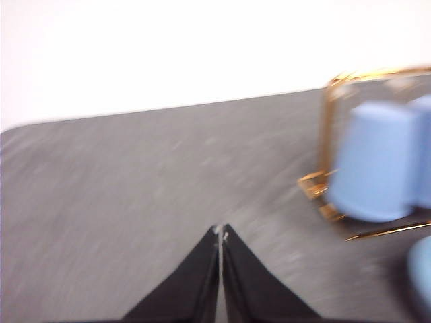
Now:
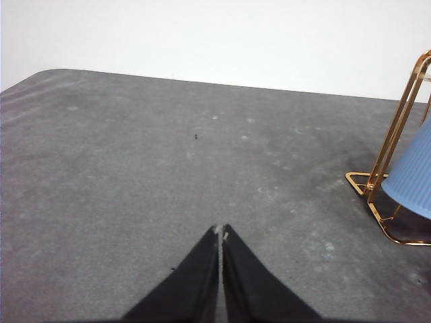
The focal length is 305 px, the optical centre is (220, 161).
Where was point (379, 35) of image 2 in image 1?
[310, 34]
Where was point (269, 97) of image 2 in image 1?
[224, 111]
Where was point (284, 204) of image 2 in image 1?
[251, 223]
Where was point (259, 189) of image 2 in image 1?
[227, 212]
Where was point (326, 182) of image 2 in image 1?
[285, 190]
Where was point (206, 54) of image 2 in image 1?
[156, 83]
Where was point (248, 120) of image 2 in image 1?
[208, 141]
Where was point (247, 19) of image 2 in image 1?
[187, 45]
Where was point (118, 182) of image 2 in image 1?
[98, 238]
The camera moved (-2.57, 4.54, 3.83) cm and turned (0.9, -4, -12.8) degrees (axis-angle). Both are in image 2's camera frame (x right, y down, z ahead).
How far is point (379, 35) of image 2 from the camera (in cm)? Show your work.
Match in image 1: (310, 34)
Lens distortion: small
Without the rotation = (310, 34) rotated by (-0.9, 4, 12.8) degrees = (359, 62)
Shift in y = 62 - 35 = 27 px
Pixels from centre = 62 - 161 = -99 px
Depth = (focal length * move down - pixels from centre * move ahead) / shift = (305 * 4.54 - (-99) * 3.83) / 27 = (1384.7 - (-379.17)) / 27 = 1763.87 / 27 = 65.3 cm
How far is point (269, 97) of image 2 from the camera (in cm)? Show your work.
Match in image 1: (224, 111)
Lens distortion: small
Without the rotation = (224, 111) rotated by (-0.9, 4, 12.8) degrees = (256, 120)
Shift in y = 120 - 97 = 23 px
Pixels from centre = 120 - 161 = -41 px
Depth = (focal length * move down - pixels from centre * move ahead) / shift = (305 * 4.54 - (-41) * 3.83) / 23 = (1384.7 - (-157.03)) / 23 = 1541.73 / 23 = 67.0 cm
